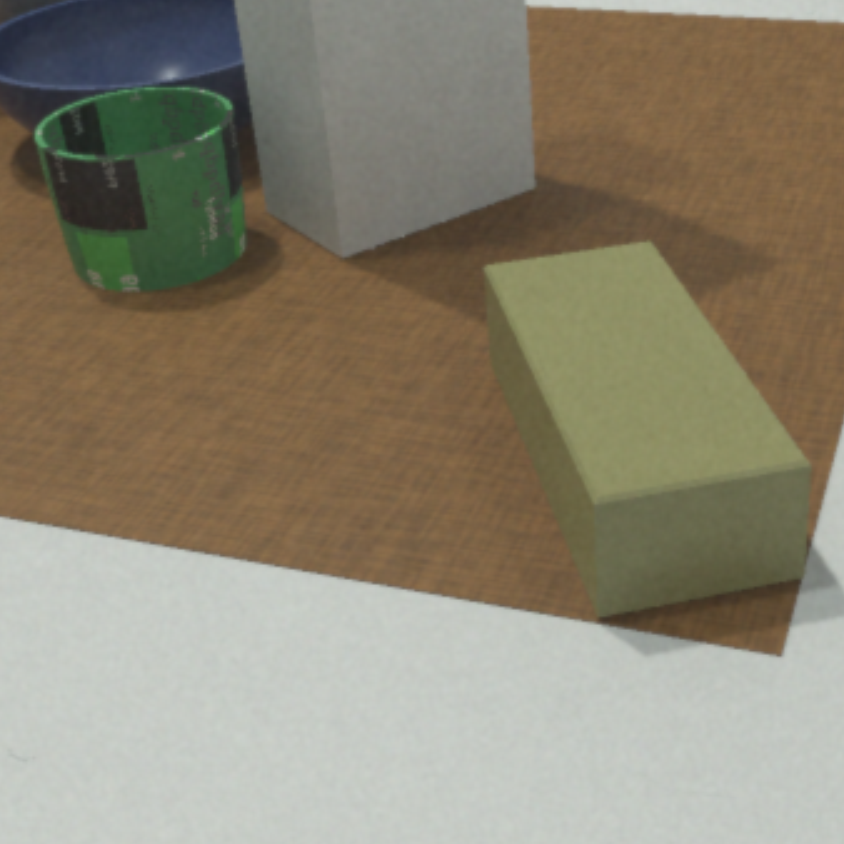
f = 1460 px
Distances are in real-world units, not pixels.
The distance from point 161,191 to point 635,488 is 16.1 centimetres.
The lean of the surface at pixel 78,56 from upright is 36°.
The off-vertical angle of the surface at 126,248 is 4°.
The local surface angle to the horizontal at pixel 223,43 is 52°.
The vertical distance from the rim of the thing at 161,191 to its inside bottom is 3.1 centimetres.
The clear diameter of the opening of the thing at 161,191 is 4.4 centimetres.
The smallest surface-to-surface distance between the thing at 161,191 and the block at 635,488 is 8.4 centimetres.
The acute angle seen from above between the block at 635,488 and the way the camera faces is 6°.
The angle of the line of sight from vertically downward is 57°.
